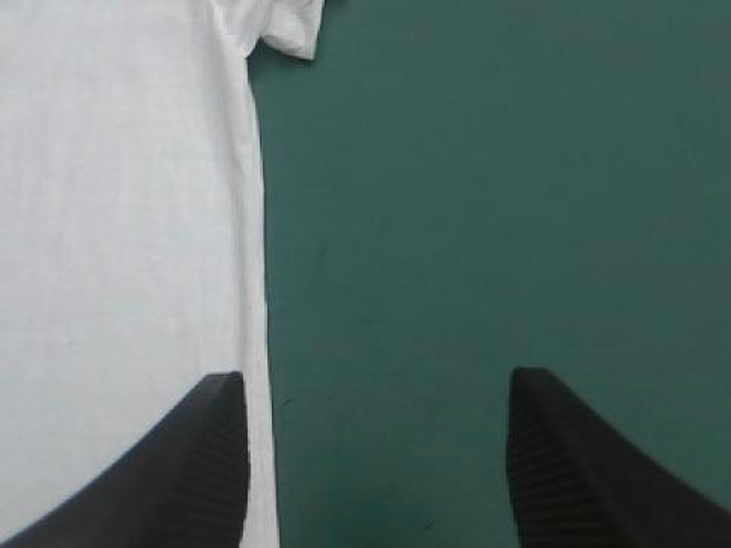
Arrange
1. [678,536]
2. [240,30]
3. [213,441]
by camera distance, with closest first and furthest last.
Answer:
[678,536], [213,441], [240,30]

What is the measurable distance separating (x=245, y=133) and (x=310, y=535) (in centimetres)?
22.1

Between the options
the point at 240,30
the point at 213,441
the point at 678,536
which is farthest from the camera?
the point at 240,30

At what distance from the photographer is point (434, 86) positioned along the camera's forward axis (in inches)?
17.56

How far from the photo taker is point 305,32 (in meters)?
0.450

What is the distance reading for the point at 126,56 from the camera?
1.461 ft

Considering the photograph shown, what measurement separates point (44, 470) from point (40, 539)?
333mm

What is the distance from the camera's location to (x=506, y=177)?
0.431m

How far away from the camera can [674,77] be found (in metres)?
0.450

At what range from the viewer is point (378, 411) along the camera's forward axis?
0.392 m

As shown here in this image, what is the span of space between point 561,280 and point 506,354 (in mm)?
52

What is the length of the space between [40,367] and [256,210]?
0.138 m

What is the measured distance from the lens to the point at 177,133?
1.417 feet

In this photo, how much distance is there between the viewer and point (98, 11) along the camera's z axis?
454 millimetres

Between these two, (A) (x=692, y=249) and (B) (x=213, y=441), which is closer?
(B) (x=213, y=441)

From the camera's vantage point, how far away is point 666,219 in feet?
1.393

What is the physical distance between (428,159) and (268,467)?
0.192 m

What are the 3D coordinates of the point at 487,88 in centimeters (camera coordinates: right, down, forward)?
(7.4, -11.2, 44.6)

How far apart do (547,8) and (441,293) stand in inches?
7.83

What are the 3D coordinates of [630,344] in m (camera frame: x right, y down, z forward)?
(0.141, 0.038, 0.404)

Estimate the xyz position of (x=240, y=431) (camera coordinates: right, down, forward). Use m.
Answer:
(-0.020, 0.025, 0.121)

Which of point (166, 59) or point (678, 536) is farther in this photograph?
point (166, 59)
